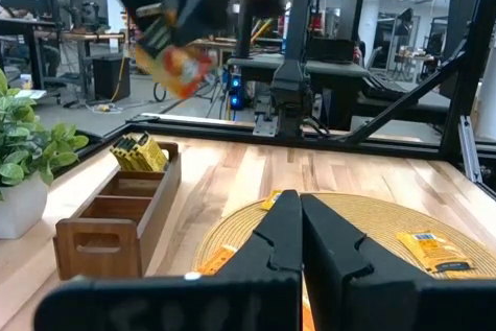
(1) How much approach distance remains between the fingertips and the yellow packet seen at (x=438, y=254), in mm? Tell me briefly.
Solution: Something like 168 mm.
(2) In the gripper's frame, what's the up/down move from the current aim to the wooden box seen at (x=105, y=239), in mm? Tell me briefly.
Solution: 136 mm down in the tool frame.
(3) I need to point straight at the yellow packet seen at (x=438, y=254). How much left/right, how much up/down, in mm? Reply in plain English.
Solution: 146 mm to the right and 147 mm down in the gripper frame.
(4) Does the TCP fall short of the wooden box seen at (x=105, y=239) after 90 mm along its heading?
Solution: Yes
(5) Which direction and how far sideways to align the fingertips with the wooden box seen at (x=105, y=239), in mm? Tell me briefly.
Solution: Around 170 mm to the left.
